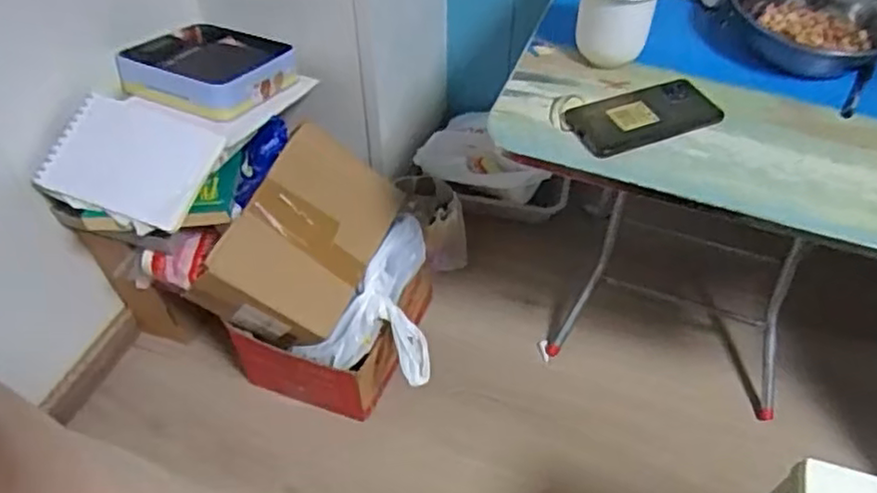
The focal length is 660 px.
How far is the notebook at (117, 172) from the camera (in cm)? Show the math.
Edges: (58, 137), (202, 185)
True size across the view ≈ 18.6 cm
Size in pixels = sqrt((202 - 58)^2 + (185 - 137)^2) = 152 px
Distance from the camera = focal length * true size / size in pixels = 660 * 18.6 / 152 = 80.8 cm
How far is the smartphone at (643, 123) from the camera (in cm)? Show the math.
Edges: (574, 136), (711, 100)
True size across the view ≈ 14.9 cm
Size in pixels = sqrt((711 - 574)^2 + (136 - 100)^2) = 142 px
Distance from the camera = focal length * true size / size in pixels = 660 * 14.9 / 142 = 69.3 cm
